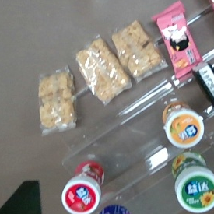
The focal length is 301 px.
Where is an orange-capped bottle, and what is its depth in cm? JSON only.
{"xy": [183, 125], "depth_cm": 42.7}
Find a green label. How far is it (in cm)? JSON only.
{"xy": [197, 185], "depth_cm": 37.2}
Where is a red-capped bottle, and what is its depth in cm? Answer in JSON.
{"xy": [81, 194], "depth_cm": 43.3}
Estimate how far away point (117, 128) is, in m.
0.60
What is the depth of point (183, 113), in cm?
42.6
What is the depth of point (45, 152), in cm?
60.0
